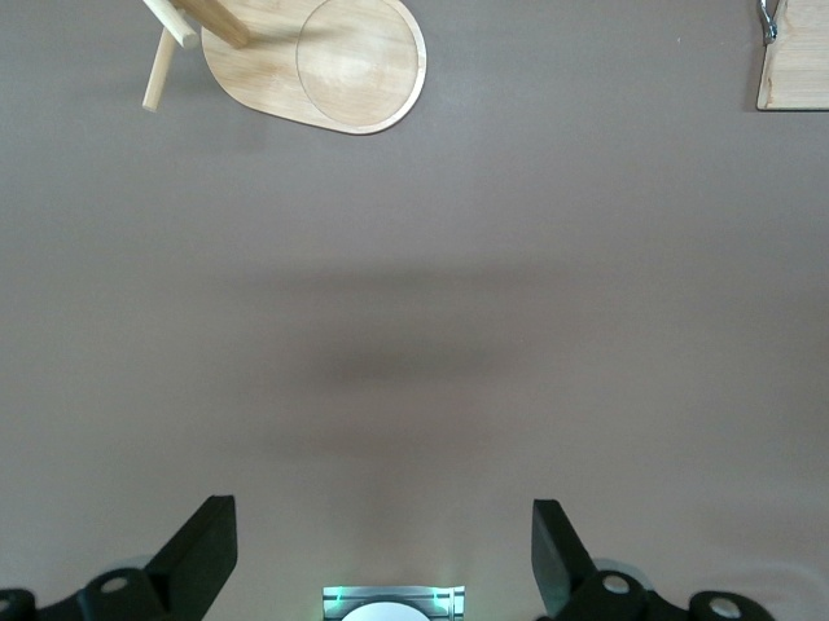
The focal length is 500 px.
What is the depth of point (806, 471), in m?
0.65
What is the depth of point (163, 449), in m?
0.62
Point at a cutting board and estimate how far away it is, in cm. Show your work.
Position in the image: (338, 65)
Edge pixels: (210, 67), (425, 67)
Apparent size = 425 - 210 = 215 px
Physical size ≈ 21.0 cm
Depth = focal length × physical size / apparent size = 500 × 21.0 / 215 = 48.8 cm
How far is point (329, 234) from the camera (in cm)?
54.2
